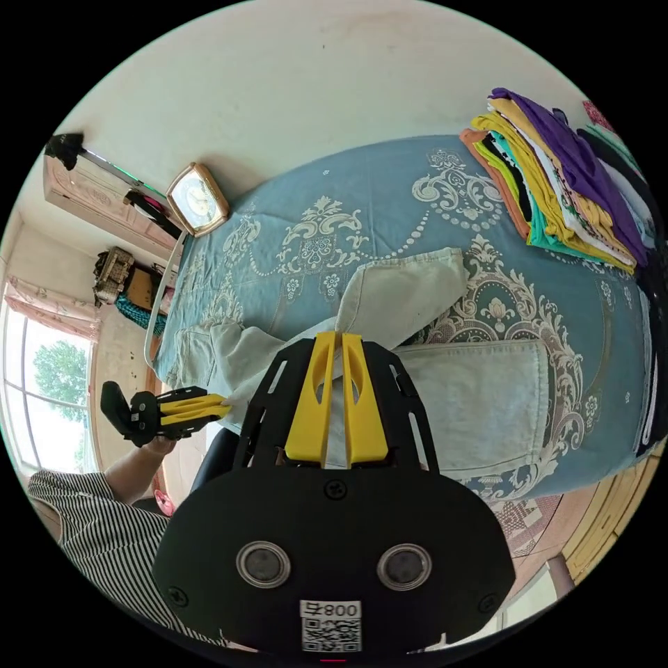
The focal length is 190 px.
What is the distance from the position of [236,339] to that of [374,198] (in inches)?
22.83

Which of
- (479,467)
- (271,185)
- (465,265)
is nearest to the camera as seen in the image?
(479,467)

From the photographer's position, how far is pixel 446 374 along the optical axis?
31.6cm

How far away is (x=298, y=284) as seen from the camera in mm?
524

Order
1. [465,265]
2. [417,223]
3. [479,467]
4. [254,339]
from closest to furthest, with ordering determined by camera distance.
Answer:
1. [479,467]
2. [465,265]
3. [417,223]
4. [254,339]

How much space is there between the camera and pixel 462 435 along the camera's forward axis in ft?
0.908

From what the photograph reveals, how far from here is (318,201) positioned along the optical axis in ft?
1.855

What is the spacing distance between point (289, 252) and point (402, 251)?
34.9cm

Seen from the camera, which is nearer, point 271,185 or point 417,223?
point 417,223

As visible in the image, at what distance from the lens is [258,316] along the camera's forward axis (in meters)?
0.568

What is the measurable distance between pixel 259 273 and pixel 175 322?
71.6 centimetres

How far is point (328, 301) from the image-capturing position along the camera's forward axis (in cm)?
46.7

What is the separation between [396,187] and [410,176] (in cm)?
6.7

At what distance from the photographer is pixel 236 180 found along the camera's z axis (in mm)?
765

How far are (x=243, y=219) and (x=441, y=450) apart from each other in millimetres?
1105

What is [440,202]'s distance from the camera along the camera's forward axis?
38.7 centimetres

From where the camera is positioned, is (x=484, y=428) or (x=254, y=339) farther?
(x=254, y=339)

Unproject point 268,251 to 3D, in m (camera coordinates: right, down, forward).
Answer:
(-0.234, -0.305, 0.618)

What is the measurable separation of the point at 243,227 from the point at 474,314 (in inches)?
36.85

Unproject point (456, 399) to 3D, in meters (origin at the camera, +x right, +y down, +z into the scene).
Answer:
(0.216, 0.107, 0.298)

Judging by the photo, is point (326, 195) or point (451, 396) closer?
point (451, 396)

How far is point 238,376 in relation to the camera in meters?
0.482

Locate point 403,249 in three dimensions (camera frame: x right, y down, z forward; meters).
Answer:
(0.159, -0.208, 0.411)
